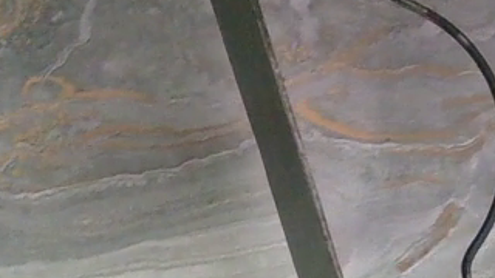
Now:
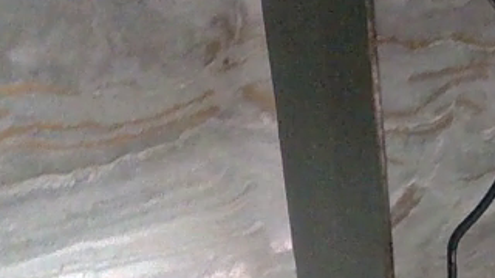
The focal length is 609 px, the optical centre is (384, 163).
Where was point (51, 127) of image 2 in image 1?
[131, 130]
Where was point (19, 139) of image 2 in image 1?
[102, 139]
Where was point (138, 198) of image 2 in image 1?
[200, 201]
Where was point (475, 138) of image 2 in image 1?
out of view
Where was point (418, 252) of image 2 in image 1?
[459, 273]
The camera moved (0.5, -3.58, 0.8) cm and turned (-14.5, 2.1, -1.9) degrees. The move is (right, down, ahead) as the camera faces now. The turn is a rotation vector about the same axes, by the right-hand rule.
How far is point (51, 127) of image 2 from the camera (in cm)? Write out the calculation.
In image 1: (131, 130)
Lens distortion: small
Corrected for the turn = (131, 130) rotated by (14.5, -2.1, 1.9) degrees = (95, -42)
Parallax in y = -42 - 127 = -169 px
Pixels from centre = -42 - 163 = -205 px
Depth = (focal length * move down - pixels from centre * move ahead) / parallax = (609 * (-3.58) - (-205) * 0.8) / (-169) = (-2180.22 - (-164)) / (-169) = -2016.22 / (-169) = 11.9 cm
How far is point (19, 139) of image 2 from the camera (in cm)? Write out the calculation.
In image 1: (102, 139)
Lens distortion: too large to triangulate
Depth by eye: about 11.8 cm
